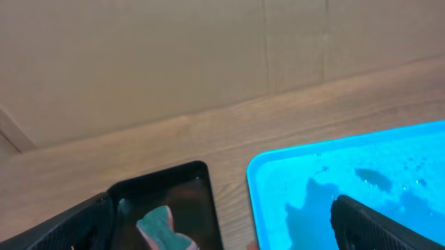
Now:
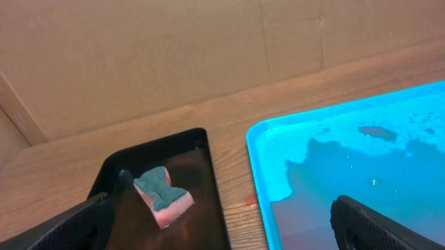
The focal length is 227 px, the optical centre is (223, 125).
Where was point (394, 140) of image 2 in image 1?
[389, 190]
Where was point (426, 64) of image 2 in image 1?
[424, 92]
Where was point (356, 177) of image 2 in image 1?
hidden
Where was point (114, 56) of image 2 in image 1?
[105, 66]
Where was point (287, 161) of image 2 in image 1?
[287, 205]
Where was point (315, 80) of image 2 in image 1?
[314, 99]
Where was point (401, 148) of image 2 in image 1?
[395, 200]
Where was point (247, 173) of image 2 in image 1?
[248, 215]
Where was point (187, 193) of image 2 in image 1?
[192, 243]
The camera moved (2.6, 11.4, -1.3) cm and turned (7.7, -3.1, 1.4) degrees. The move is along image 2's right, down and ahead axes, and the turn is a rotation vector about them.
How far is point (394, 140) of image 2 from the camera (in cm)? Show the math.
In image 1: (389, 190)
Lens distortion: small
Corrected for the turn = (389, 190) rotated by (-7.7, 3.1, -1.4) degrees = (420, 224)
Parallax in y = 224 − 140 = 84 px
Pixels from centre = 224 − 125 = 99 px
Depth = (focal length × move down − pixels from centre × move ahead) / parallax = (227 × 11.4 − 99 × (-1.3)) / 84 = (2587.8 − (-128.7)) / 84 = 2716.5 / 84 = 32.3 cm
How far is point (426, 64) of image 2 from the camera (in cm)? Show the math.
In image 1: (424, 92)
Lens distortion: small
Corrected for the turn = (424, 92) rotated by (-7.7, 3.1, -1.4) degrees = (444, 117)
Parallax in y = 117 − 64 = 53 px
Pixels from centre = 117 − 125 = -8 px
Depth = (focal length × move down − pixels from centre × move ahead) / parallax = (227 × 11.4 − (-8) × (-1.3)) / 53 = (2587.8 − 10.4) / 53 = 2577.4 / 53 = 48.6 cm
